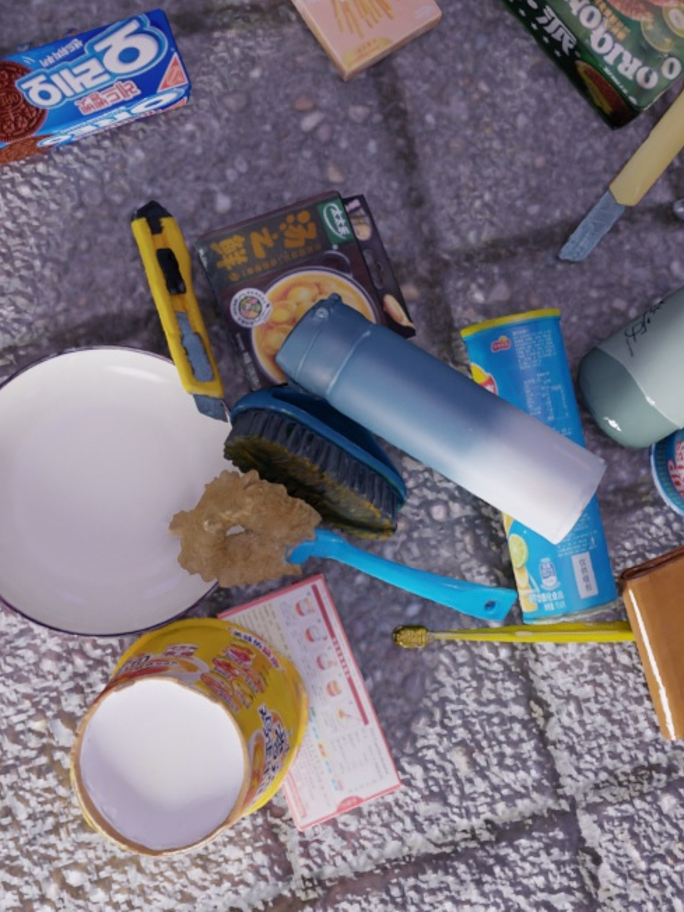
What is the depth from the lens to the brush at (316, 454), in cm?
86.0
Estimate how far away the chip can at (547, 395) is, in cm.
89.5
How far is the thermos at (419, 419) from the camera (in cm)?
82.8
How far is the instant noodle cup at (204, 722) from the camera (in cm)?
80.1
